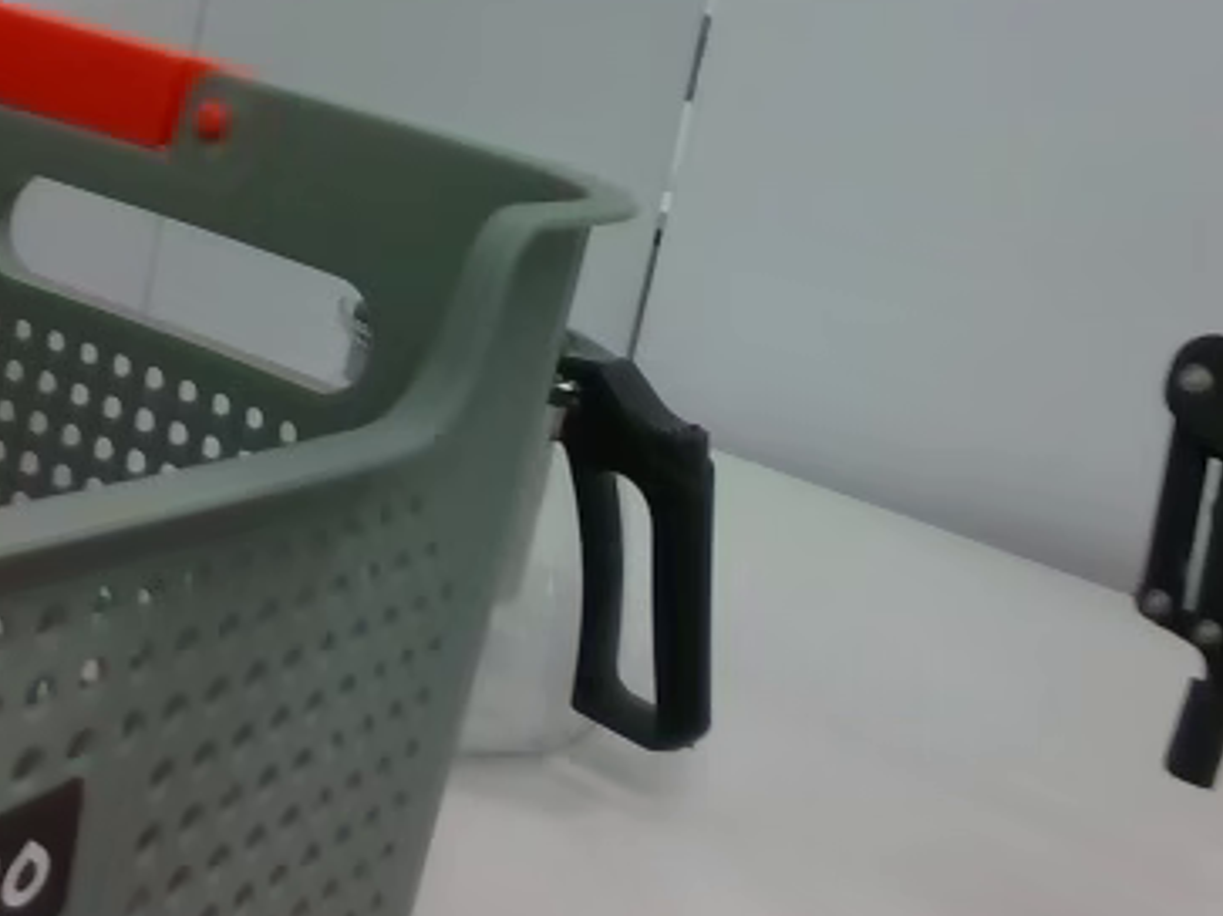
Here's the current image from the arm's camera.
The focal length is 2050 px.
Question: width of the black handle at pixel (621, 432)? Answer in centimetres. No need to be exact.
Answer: The black handle at pixel (621, 432): about 4 centimetres.

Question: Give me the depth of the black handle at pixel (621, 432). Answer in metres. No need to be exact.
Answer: Roughly 0.57 metres from the viewpoint.

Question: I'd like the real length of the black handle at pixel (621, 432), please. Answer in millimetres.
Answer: Approximately 105 millimetres.

